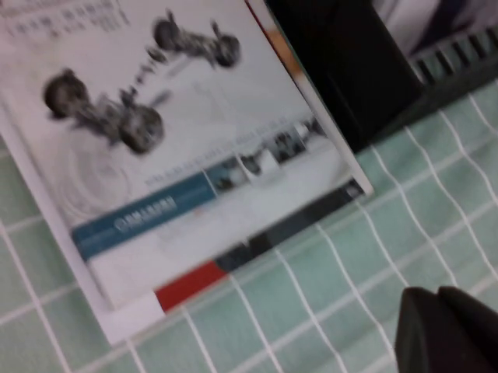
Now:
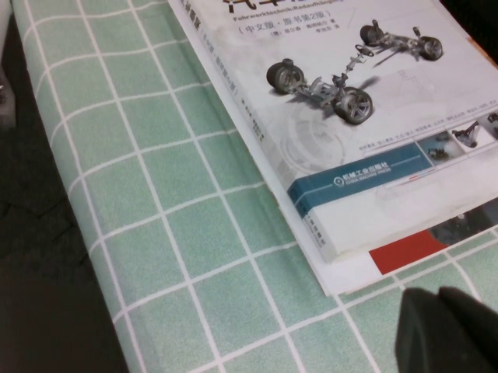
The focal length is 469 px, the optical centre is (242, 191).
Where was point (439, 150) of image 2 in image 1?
[225, 179]
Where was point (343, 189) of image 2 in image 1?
[125, 233]
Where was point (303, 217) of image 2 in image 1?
[84, 263]
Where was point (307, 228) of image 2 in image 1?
[90, 275]
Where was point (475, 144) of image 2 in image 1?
[259, 171]
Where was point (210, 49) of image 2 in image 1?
out of view
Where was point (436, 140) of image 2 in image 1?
[223, 167]
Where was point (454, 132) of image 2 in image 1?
[241, 158]
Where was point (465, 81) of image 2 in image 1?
[259, 93]
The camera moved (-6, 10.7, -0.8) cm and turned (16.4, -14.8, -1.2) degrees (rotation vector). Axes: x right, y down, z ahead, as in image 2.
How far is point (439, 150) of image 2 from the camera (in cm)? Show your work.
Match in image 1: (225, 179)
Lens distortion: small
Corrected for the turn = (225, 179) rotated by (-16.4, 14.8, 1.2) degrees = (349, 319)
Shift in y = 319 − 150 = 169 px
Pixels from centre = 319 − 191 = 128 px
Depth = (focal length × move down − pixels from centre × move ahead) ÷ shift = (469 × 10.7 − 128 × (-0.8)) ÷ 169 = (5018.3 − (-102.4)) ÷ 169 = 5120.7 ÷ 169 = 30.3 cm
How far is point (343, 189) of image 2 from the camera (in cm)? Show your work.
Match in image 1: (125, 233)
Lens distortion: small
Corrected for the turn = (125, 233) rotated by (-16.4, 14.8, 1.2) degrees = (243, 372)
Shift in y = 372 − 189 = 183 px
Pixels from centre = 372 − 191 = 181 px
Depth = (focal length × move down − pixels from centre × move ahead) ÷ shift = (469 × 10.7 − 181 × (-0.8)) ÷ 183 = (5018.3 − (-144.8)) ÷ 183 = 5163.1 ÷ 183 = 28.2 cm
